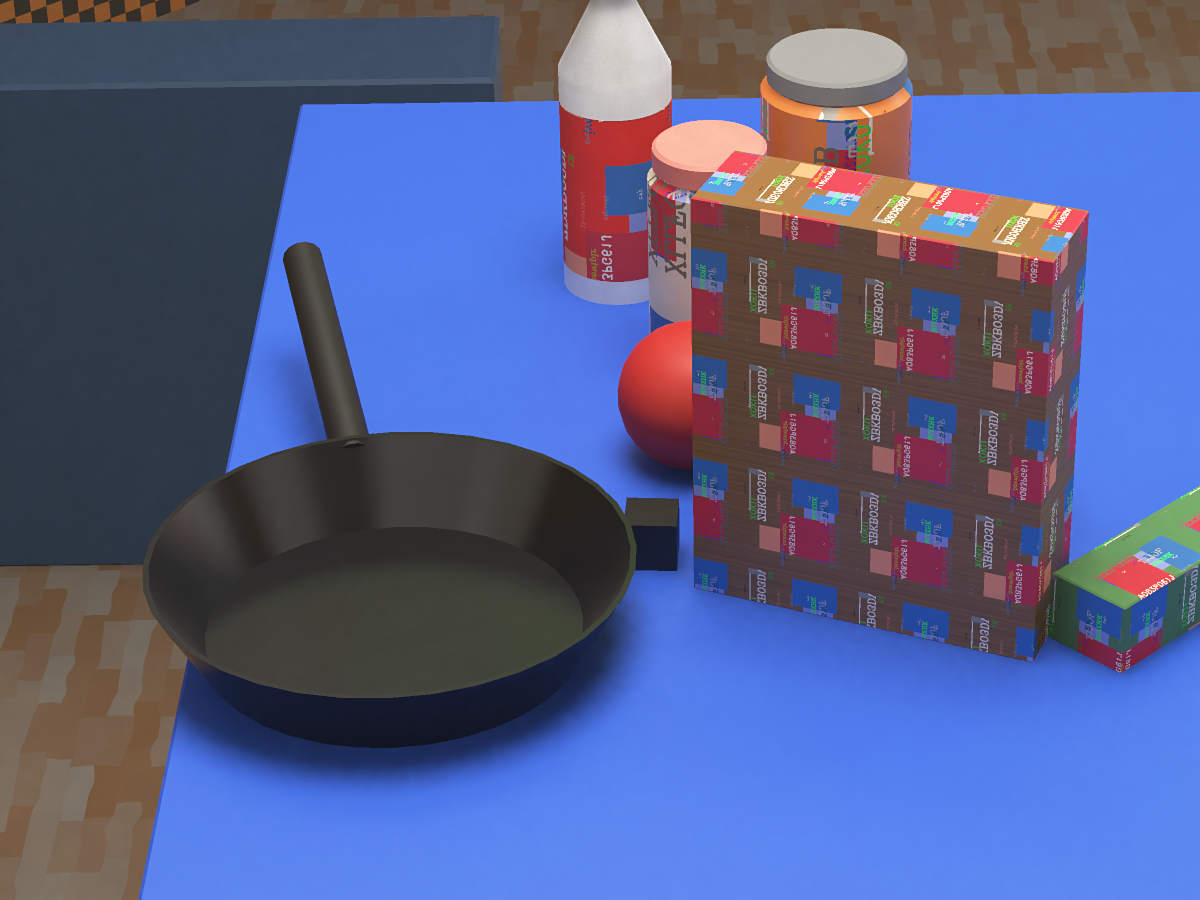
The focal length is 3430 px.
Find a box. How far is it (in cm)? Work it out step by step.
Pixel: (884, 399)
Edge pixels: (865, 625), (891, 177)
Apparent size = √((891 - 865)² + (625 - 177)²) = 449 px
Physical size ≈ 22.5 cm
Depth = focal length · physical size / apparent size = 3430 · 22.5 / 449 = 171.9 cm
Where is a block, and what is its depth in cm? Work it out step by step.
Pixel: (655, 532)
Edge pixels: (652, 498), (652, 570)
Apparent size = 570 - 498 = 72 px
Physical size ≈ 3.7 cm
Depth = focal length · physical size / apparent size = 3430 · 3.7 / 72 = 176.3 cm
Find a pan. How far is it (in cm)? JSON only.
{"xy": [386, 569], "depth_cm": 173.2}
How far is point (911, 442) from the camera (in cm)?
162.2
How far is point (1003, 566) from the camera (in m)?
1.635
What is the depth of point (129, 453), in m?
3.258
